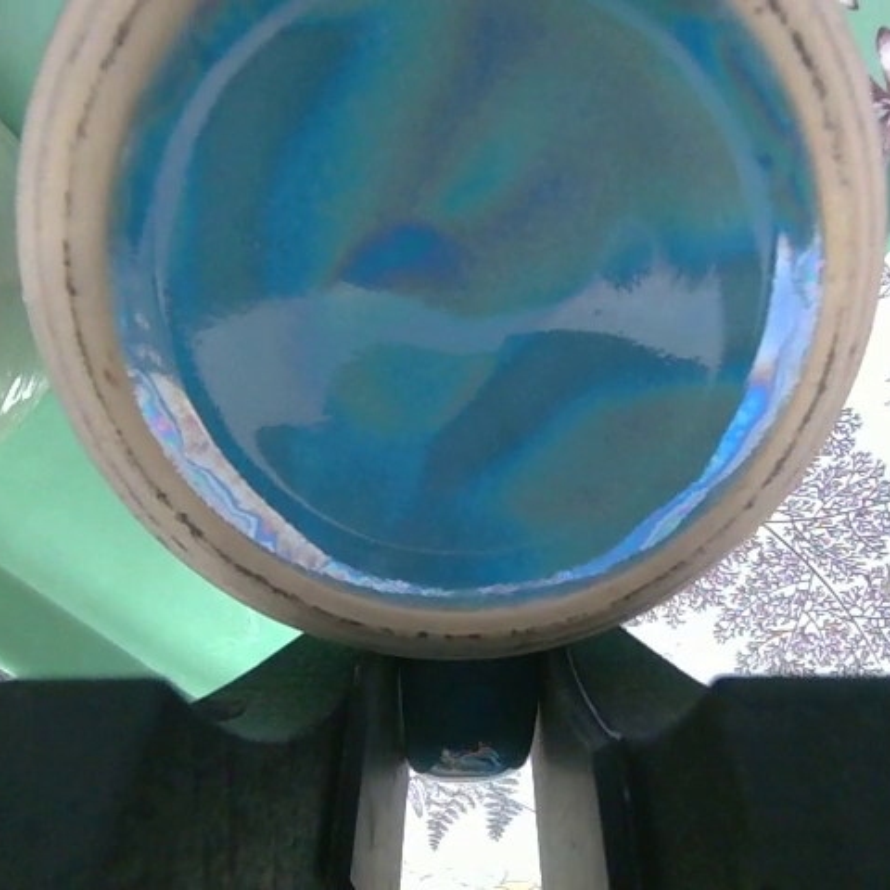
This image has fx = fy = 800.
If the robot picked up the blue mug, which horizontal direction would it need to carry it to reach the tray located at (28, 566)? Left
to bring the tray located at (28, 566) to the blue mug, closer to camera or farther from camera? Closer
in the picture, is the tray located at (28, 566) down or up relative to the blue mug? Down
